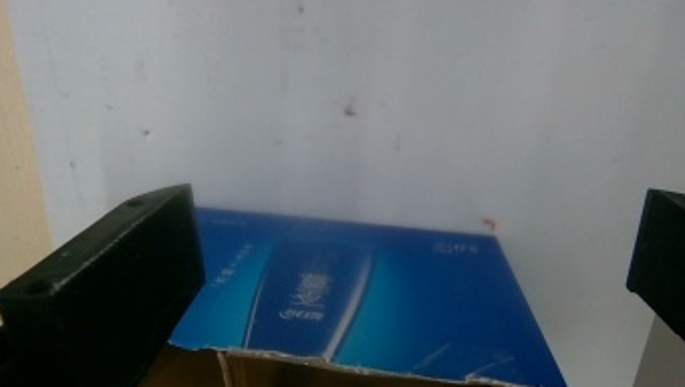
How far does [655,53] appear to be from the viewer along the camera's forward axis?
0.900 ft

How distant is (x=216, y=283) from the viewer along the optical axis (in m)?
0.243

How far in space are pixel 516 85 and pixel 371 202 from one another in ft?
0.436

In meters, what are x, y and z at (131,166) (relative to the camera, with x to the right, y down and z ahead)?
(-0.162, -0.021, 0.345)

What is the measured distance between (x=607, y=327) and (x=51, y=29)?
18.90 inches

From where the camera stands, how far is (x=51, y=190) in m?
0.360

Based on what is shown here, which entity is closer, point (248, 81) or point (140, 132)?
point (248, 81)

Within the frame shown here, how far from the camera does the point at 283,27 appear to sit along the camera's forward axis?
0.298 metres

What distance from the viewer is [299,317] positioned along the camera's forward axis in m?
0.218

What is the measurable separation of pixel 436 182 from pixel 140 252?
264 millimetres

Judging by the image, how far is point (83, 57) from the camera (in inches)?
12.65

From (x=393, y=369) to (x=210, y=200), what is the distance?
21.4 centimetres

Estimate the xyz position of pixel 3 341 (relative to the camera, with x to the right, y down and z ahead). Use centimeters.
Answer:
(-4.6, 2.0, 6.2)

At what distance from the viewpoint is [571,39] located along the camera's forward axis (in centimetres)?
27.8

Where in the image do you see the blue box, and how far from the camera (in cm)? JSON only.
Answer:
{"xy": [367, 297], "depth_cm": 23.8}

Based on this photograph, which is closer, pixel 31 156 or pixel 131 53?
pixel 131 53

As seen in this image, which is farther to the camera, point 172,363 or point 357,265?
point 172,363

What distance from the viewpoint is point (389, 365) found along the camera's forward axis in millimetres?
189
